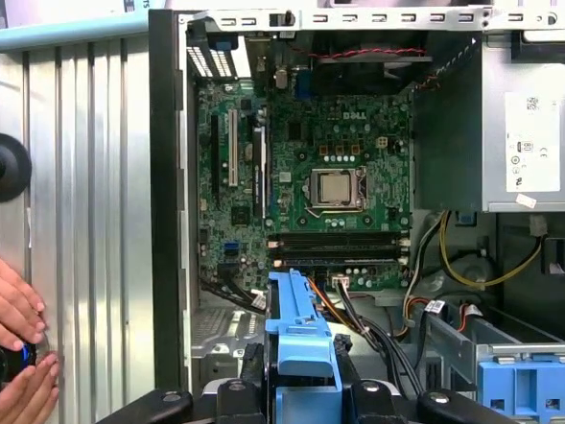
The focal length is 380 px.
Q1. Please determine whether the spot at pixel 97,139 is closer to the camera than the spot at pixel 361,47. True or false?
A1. False.

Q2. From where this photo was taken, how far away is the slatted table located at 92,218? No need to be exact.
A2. Approximately 45 cm.

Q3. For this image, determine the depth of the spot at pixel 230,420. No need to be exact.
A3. Approximately 9 cm.

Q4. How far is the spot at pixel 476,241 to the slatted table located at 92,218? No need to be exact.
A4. Approximately 46 cm.

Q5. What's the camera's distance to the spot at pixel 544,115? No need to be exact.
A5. Approximately 30 cm.

